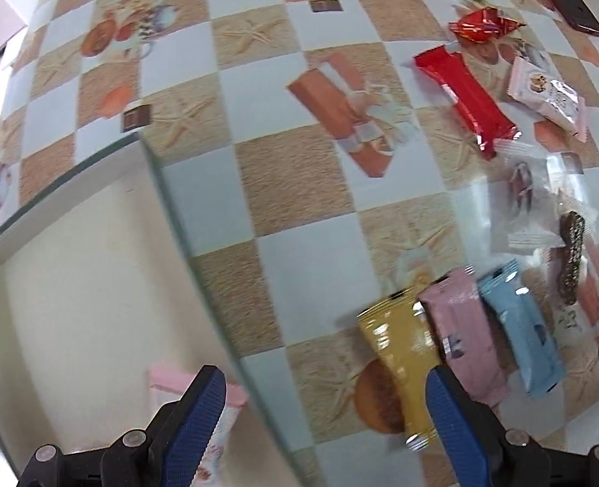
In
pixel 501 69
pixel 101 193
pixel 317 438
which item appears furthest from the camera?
pixel 501 69

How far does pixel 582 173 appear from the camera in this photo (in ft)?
0.668

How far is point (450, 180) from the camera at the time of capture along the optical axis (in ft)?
0.658

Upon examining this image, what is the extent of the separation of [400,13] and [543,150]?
163 mm

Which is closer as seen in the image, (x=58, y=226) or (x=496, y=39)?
(x=58, y=226)

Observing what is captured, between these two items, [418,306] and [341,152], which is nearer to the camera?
[418,306]

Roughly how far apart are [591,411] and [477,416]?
9.22 inches

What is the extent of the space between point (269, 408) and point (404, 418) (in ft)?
0.265

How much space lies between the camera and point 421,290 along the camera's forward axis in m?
0.187

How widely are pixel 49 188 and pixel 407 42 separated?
0.893 ft

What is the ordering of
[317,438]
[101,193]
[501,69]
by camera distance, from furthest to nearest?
[501,69]
[101,193]
[317,438]

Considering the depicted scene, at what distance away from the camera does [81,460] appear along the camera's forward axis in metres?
0.058

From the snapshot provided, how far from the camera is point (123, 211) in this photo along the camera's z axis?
0.195m

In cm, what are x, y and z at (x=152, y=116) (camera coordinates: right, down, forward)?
(-10.4, -9.2, 21.0)

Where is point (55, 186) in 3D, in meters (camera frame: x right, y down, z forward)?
(-0.153, -0.040, 0.167)

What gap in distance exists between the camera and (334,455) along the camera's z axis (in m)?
0.172

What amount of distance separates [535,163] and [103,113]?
31.2cm

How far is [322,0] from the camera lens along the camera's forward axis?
8.99 inches

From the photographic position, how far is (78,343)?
0.177 metres

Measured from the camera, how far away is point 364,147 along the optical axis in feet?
0.671

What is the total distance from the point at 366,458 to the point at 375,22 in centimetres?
31.7

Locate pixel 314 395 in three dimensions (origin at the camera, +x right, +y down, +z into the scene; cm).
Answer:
(0.8, 8.7, 17.9)
